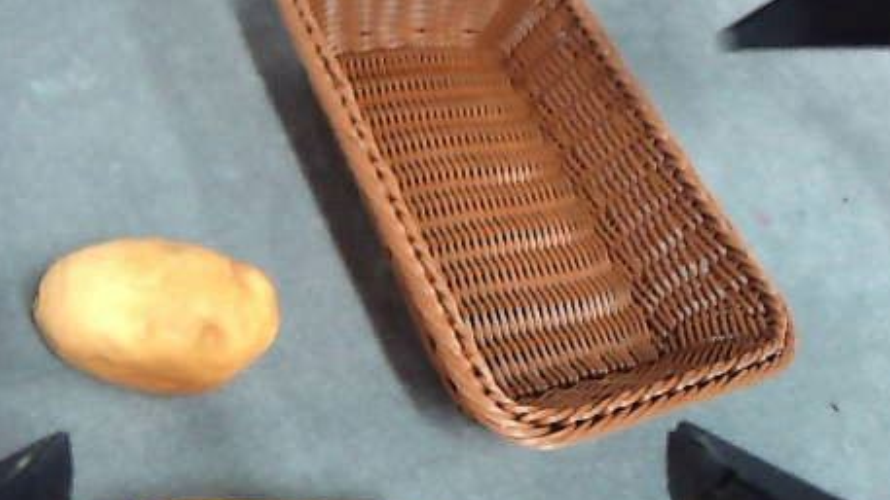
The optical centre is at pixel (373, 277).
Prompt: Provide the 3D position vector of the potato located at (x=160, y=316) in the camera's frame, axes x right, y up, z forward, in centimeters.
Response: (-7.9, -1.4, 33.0)

